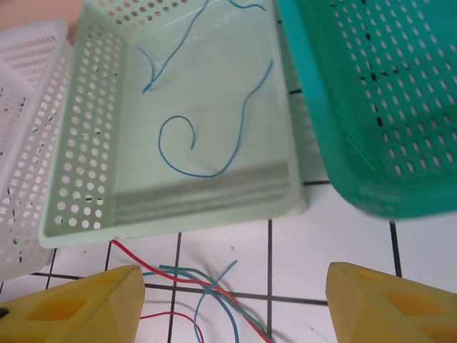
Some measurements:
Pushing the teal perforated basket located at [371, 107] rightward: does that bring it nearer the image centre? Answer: no
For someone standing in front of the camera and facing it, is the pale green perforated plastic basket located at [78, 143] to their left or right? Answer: right
